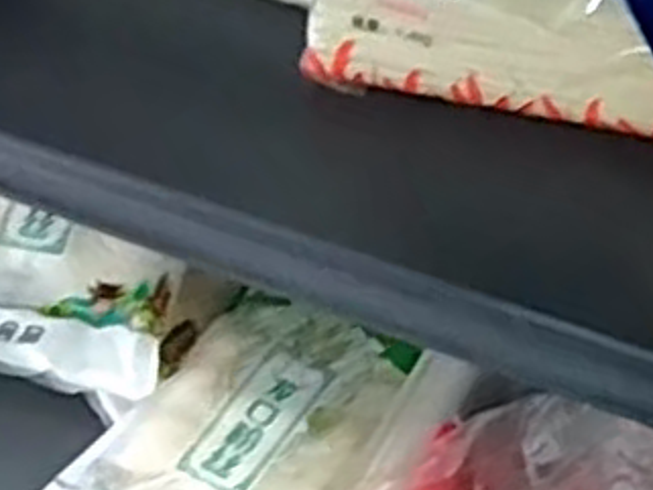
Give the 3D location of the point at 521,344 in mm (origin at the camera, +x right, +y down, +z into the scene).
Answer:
(89, 45, 578)

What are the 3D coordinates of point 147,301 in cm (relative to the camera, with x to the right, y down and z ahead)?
(-11.0, 3.5, 80.2)

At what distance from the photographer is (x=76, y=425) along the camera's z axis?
2.832 ft

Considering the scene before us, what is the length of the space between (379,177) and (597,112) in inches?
4.74

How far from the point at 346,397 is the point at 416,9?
27.5 centimetres

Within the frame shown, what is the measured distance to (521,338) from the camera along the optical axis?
0.58m

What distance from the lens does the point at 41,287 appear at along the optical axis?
838 millimetres

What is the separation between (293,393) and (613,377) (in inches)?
11.08

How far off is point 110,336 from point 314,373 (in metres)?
0.13

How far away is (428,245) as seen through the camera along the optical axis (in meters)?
0.65

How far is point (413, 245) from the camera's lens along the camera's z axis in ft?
2.13

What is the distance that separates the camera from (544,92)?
613mm

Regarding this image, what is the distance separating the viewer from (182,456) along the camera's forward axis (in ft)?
2.56

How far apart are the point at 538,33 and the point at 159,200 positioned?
20.0 cm

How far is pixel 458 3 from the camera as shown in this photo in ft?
1.99

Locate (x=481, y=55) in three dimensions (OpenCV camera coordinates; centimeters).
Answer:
(7.5, -9.2, 61.5)

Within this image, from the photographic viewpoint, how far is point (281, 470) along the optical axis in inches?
29.94

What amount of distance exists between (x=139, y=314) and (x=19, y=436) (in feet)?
0.46
